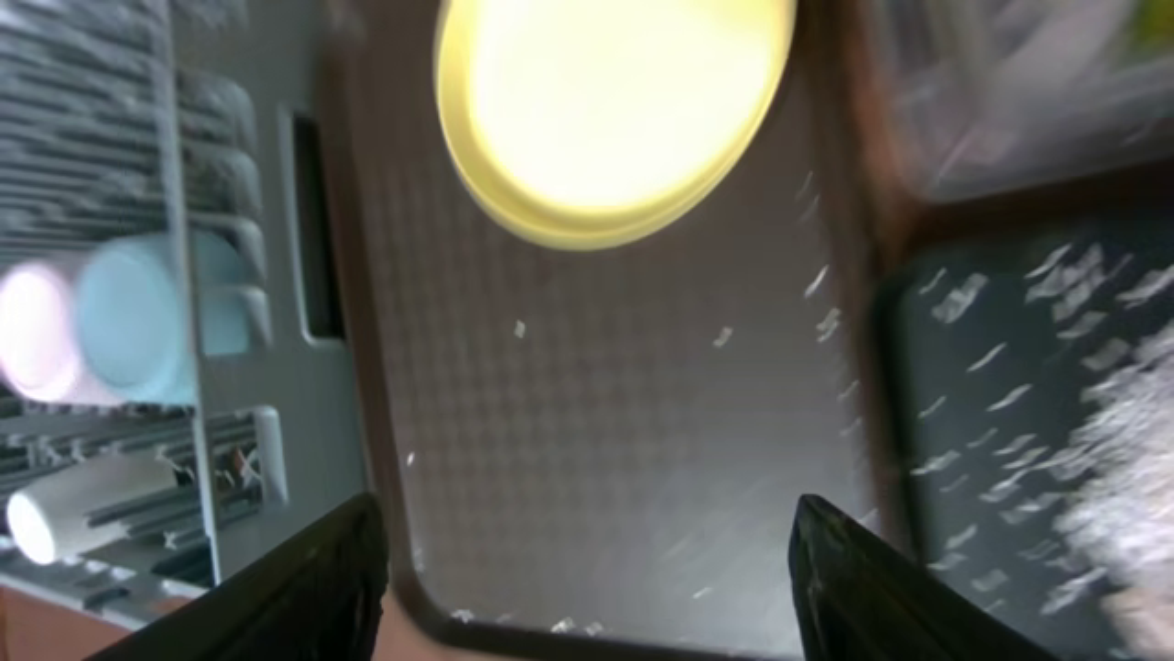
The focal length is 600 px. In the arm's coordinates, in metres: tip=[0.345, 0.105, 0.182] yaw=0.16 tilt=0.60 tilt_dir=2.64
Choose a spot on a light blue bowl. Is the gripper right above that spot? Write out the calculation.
Light blue bowl: pixel (129, 303)
Where the gripper would land: (788, 379)
Gap right in the image ≈ -0.361 m
Gap up in the image ≈ 0.027 m
Image right, in the arm's axes = (cos(yaw), sin(yaw)) = (cos(0.16), sin(0.16)) = (0.987, 0.159)
Image up, in the arm's axes = (-sin(yaw), cos(yaw)) = (-0.159, 0.987)
Move = gap right × image right + gap up × image up = -0.361 × (0.987, 0.159) + 0.027 × (-0.159, 0.987) = (-0.361, -0.031) m
Goal = tip + move = (0.345, 0.105) + (-0.361, -0.031) = (-0.016, 0.074) m
Distance to move = √((-0.361)² + (-0.031)²) = 0.362 m
Lined up (within 0.02 m)? 0.362 ≥ 0.02, so no
